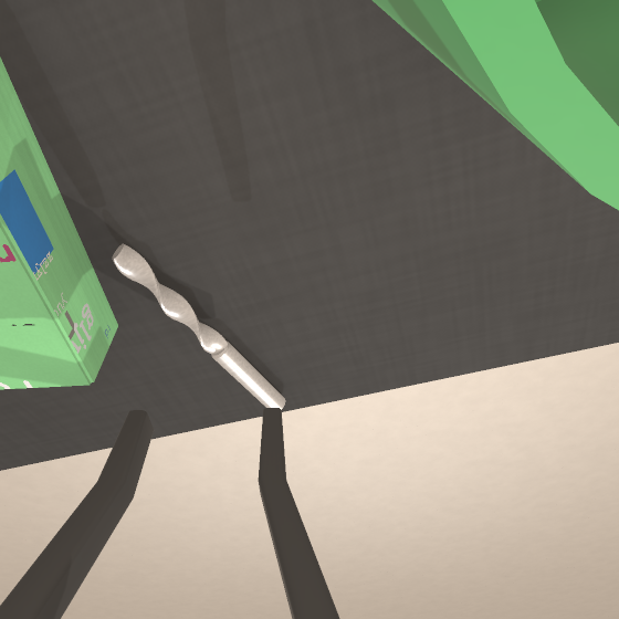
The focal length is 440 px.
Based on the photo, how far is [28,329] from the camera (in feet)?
0.41

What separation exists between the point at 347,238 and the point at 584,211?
0.245 ft

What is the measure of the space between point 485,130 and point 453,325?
74 millimetres

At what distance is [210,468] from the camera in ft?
5.23

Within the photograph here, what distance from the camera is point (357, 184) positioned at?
5.10 inches

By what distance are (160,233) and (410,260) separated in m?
0.08

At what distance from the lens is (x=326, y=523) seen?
6.323 feet

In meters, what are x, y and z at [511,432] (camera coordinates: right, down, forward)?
(0.692, 0.423, 1.506)

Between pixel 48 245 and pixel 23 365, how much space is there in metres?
0.04

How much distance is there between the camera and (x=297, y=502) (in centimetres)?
179.0

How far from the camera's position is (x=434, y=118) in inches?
4.65

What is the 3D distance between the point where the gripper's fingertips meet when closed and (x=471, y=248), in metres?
0.10

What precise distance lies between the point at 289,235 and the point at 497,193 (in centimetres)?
6.5

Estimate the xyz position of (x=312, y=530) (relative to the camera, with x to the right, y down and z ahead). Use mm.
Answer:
(12, 987, 1967)

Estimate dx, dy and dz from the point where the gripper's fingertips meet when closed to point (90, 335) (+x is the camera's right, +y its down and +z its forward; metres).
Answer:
(-0.039, -0.026, 0.004)

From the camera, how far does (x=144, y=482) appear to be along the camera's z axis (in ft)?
5.40

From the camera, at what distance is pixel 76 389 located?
186mm

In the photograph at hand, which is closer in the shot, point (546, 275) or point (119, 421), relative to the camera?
point (546, 275)

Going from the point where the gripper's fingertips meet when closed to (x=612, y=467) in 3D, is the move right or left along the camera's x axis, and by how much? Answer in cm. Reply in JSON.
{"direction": "right", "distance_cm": 119.5}

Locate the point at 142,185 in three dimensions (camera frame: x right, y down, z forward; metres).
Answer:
(-0.049, -0.036, 0.128)

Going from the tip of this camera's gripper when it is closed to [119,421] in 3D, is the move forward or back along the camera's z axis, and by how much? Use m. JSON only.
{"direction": "forward", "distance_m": 0.064}

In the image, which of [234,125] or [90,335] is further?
[90,335]

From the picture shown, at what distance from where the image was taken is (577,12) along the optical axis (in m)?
0.09

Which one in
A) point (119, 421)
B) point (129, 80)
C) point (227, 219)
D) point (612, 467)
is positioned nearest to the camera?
point (129, 80)

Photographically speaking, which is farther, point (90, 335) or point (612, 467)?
point (612, 467)

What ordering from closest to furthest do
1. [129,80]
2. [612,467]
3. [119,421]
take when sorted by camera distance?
[129,80], [119,421], [612,467]

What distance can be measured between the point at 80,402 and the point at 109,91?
13.5cm
